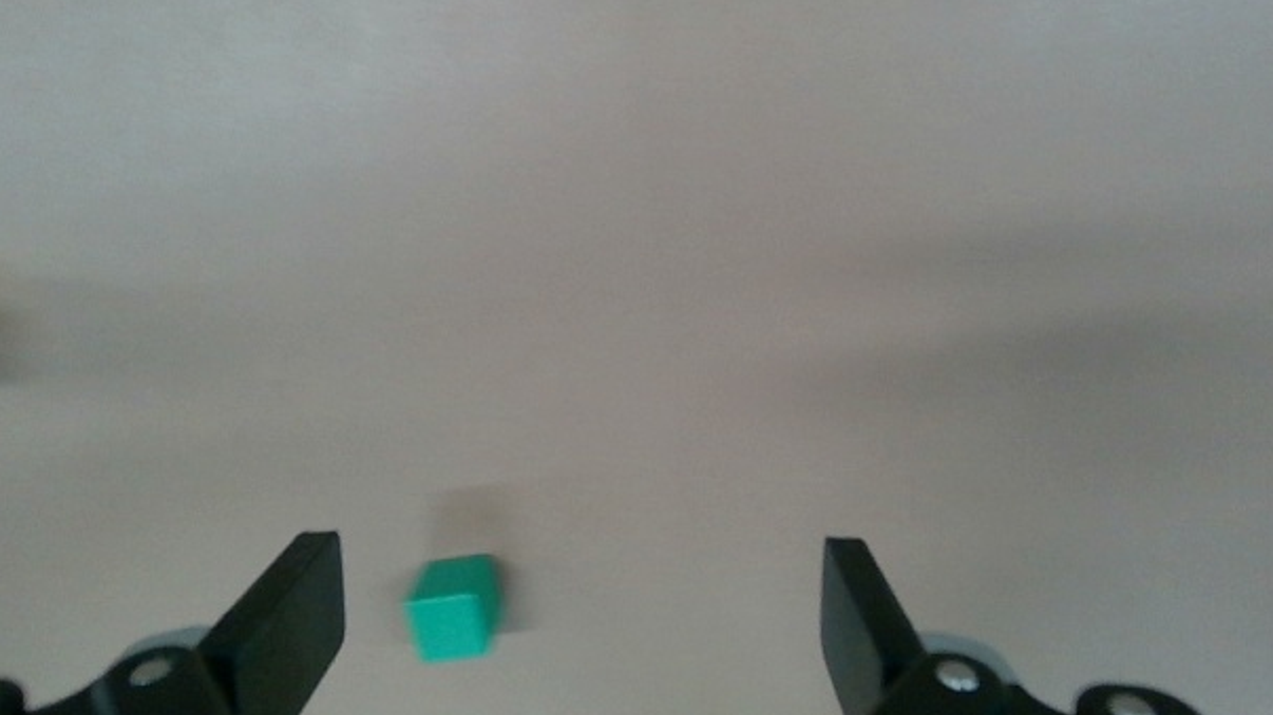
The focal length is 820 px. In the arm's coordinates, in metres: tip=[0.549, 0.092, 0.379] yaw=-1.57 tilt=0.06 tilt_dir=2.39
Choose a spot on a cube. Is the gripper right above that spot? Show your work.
Cube: pixel (454, 600)
Spot straight below the gripper: (647, 256)
Offset right in the image ≈ -0.133 m
Offset up in the image ≈ -0.230 m
Image right, in the arm's axes = (cos(yaw), sin(yaw)) = (cos(-1.57), sin(-1.57)) = (0.001, -1.000)
Image up, in the arm's axes = (-sin(yaw), cos(yaw)) = (1.000, 0.001)
Move = offset right × image right + offset up × image up = -0.133 × (0.001, -1.000) + (-0.230) × (1.000, 0.001) = (-0.230, 0.133) m
Target = tip + move = (0.549, 0.092) + (-0.230, 0.133) = (0.319, 0.225) m
Distance to move = √((-0.230)² + 0.133²) = 0.266 m
Lined up (within 0.02 m)? 0.266 ≥ 0.02, so no
